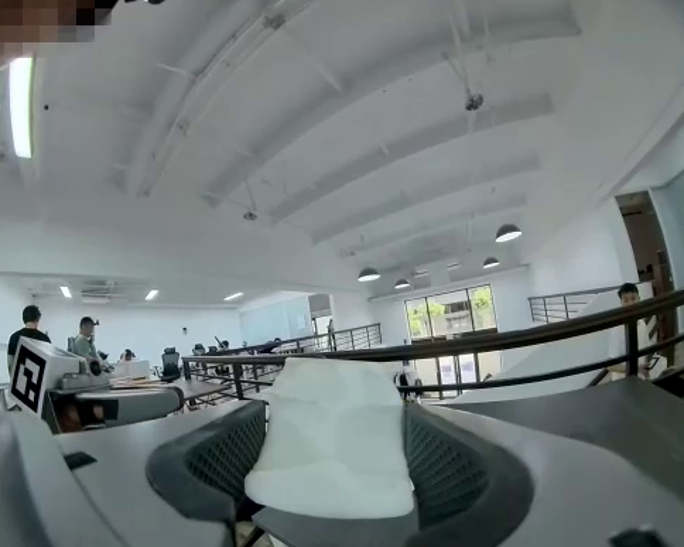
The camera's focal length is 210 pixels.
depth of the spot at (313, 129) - 2.53 meters.
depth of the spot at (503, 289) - 5.94 meters.
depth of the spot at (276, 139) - 2.68 meters.
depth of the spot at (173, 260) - 2.98 meters.
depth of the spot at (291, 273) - 5.12 meters.
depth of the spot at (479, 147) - 3.22 meters.
